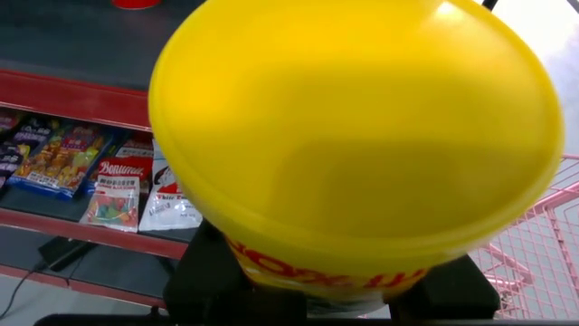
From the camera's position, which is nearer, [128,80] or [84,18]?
[128,80]

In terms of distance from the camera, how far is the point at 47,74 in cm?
29.7

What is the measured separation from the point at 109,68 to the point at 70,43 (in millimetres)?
74

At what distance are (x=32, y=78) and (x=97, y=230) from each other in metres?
0.45

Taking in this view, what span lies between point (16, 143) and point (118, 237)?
38.9cm

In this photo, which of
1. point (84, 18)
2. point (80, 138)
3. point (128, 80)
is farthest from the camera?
point (80, 138)

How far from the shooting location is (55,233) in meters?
0.68

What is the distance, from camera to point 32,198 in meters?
0.67

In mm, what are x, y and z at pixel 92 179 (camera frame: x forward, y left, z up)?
(684, 452, -37)

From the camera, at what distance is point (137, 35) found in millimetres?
348

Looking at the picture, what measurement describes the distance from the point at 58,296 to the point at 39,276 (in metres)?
0.09

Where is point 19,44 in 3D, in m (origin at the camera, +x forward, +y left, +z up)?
(0.324, 0.294, 0.131)

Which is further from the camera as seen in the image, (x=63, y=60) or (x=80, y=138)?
(x=80, y=138)

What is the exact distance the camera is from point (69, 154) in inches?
27.83

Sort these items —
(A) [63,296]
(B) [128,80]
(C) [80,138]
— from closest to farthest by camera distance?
(B) [128,80]
(C) [80,138]
(A) [63,296]

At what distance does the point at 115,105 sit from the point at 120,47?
83mm

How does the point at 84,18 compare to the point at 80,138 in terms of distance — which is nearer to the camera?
the point at 84,18

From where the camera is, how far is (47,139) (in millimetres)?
731

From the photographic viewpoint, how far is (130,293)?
37.34 inches

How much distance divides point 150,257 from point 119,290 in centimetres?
12.8

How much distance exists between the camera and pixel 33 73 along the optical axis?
0.30 metres

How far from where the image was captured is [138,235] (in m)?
0.64

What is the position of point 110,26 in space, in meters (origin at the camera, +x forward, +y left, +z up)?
(0.359, 0.216, 0.168)
